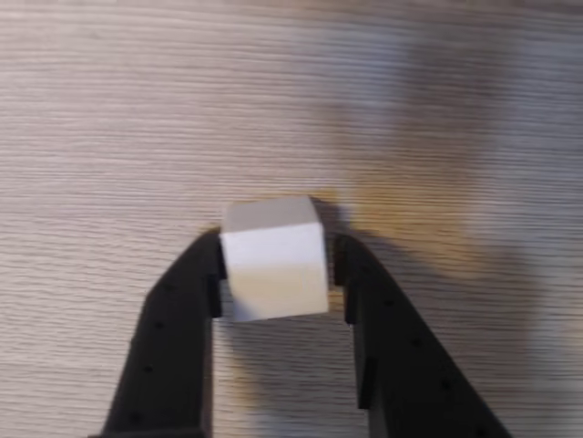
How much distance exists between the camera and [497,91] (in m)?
0.13

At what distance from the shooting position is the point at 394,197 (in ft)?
0.44

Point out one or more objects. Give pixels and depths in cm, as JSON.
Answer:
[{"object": "white block", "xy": [273, 257], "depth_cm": 11.3}]

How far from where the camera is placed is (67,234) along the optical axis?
126 millimetres

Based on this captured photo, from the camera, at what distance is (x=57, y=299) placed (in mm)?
128

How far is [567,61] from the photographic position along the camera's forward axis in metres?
0.12

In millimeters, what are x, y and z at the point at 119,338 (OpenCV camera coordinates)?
(-57, 46, 131)

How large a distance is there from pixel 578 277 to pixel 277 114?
0.14m

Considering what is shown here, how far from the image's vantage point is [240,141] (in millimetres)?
128

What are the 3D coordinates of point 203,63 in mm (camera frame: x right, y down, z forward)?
(-25, -45, 122)

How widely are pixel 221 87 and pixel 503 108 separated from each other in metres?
0.10

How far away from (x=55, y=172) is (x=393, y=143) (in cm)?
11.4

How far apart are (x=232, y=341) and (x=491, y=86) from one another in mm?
130

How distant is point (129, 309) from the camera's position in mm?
131

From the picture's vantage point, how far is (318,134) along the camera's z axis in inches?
5.10
